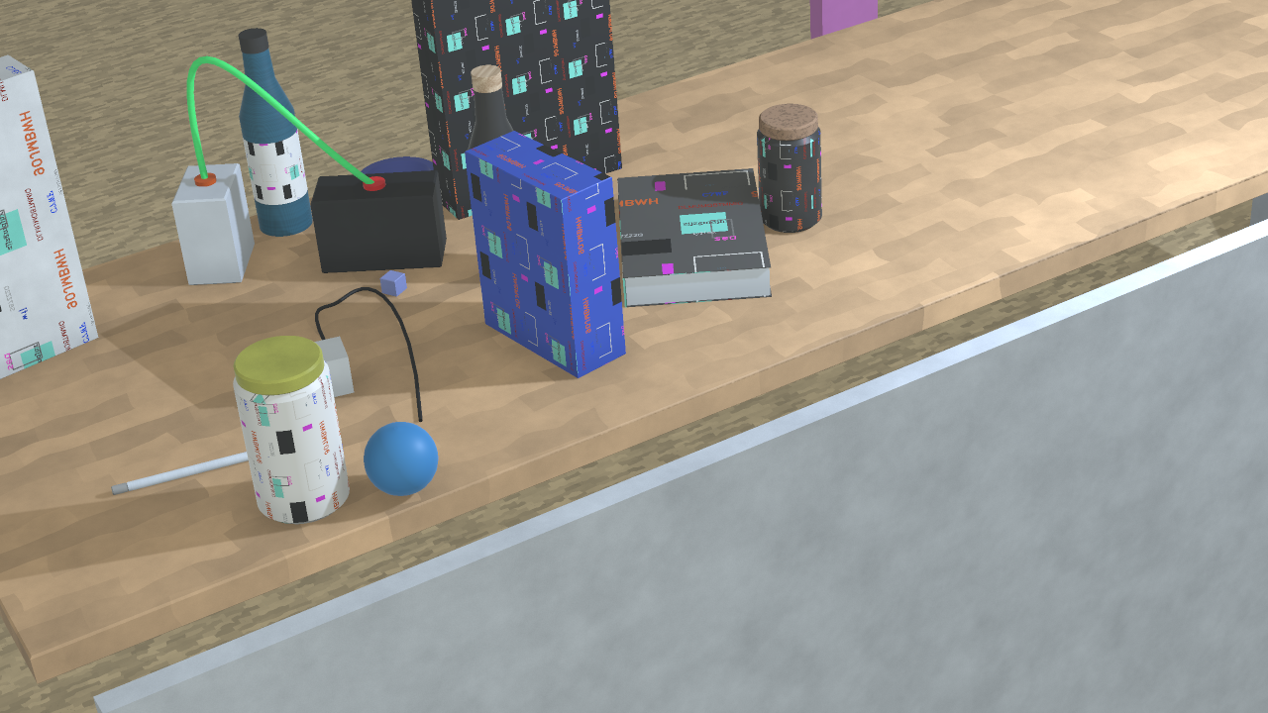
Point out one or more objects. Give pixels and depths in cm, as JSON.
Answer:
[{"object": "box", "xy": [547, 252], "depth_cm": 191.4}, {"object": "pen", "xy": [179, 473], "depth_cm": 186.0}]

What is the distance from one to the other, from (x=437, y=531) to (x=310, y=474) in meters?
1.147

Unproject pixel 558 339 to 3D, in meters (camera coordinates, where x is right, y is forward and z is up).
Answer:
(-0.074, 1.963, 0.017)

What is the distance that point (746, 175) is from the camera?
222.5 centimetres

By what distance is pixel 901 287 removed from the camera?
207.1 cm

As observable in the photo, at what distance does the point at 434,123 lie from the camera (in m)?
2.225

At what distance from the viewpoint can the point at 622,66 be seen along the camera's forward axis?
166.23 inches

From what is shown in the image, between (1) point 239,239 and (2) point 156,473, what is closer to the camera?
(2) point 156,473

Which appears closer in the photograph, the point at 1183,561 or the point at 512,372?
the point at 1183,561

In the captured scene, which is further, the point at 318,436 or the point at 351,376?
the point at 351,376

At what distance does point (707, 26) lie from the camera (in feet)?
14.349

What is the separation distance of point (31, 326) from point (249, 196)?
182.2 cm

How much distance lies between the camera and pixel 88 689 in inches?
104.57

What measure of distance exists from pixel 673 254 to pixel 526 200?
0.234m

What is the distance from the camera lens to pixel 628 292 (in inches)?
81.34

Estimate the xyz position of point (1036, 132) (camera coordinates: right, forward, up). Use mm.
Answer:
(469, 2348, 261)

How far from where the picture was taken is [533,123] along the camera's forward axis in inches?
88.50

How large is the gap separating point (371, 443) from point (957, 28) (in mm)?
1163
